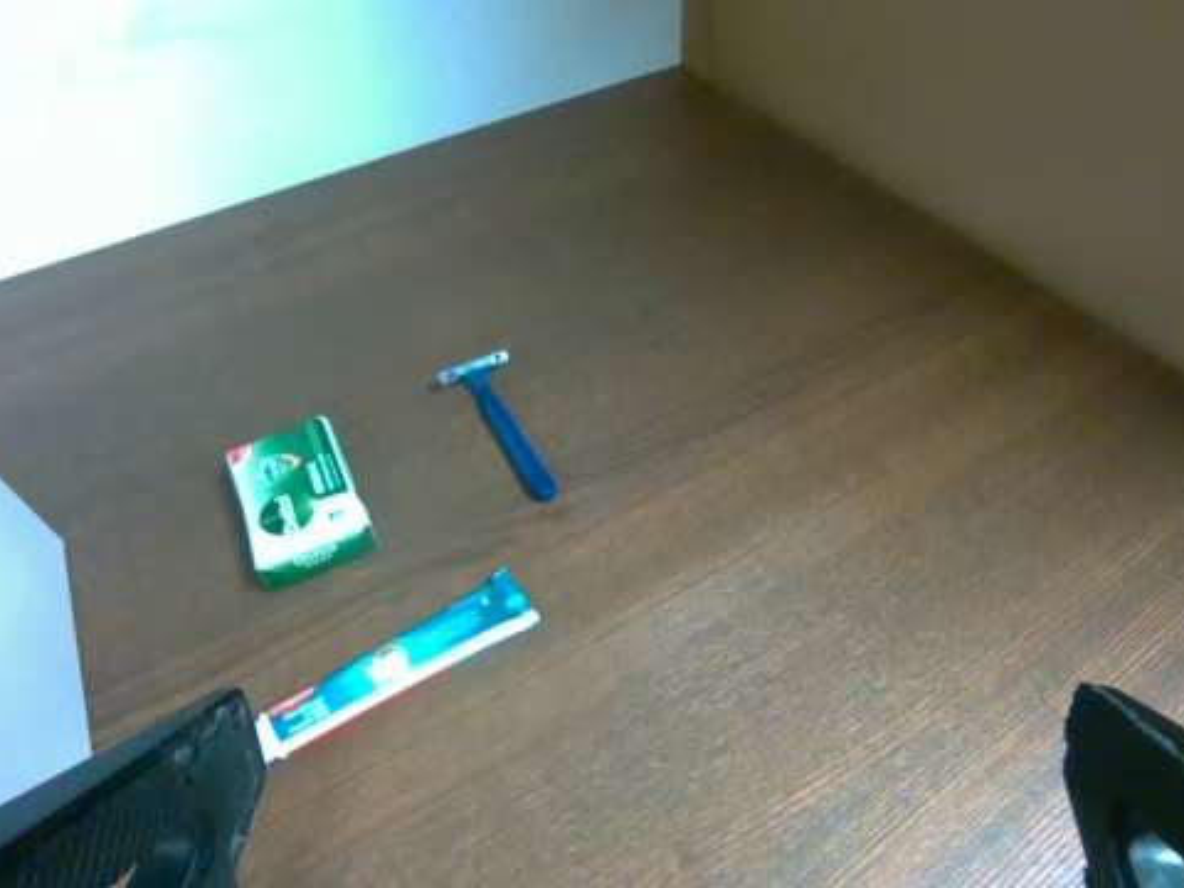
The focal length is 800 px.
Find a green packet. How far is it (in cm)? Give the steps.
Pixel: (307, 519)
Edges: (246, 523), (352, 483)
Size in pixels = sqrt((352 - 246)**2 + (523 - 483)**2) = 113 px
Physical size ~ 5.5 cm
Depth = focal length * physical size / size in pixels = 800 * 5.5 / 113 = 38.9 cm
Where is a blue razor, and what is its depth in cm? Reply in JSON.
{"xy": [469, 371], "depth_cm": 49.8}
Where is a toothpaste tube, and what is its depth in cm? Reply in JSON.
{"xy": [492, 615], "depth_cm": 38.4}
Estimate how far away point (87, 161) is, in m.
0.573
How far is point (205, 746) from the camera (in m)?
0.084
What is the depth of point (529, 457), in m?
0.453
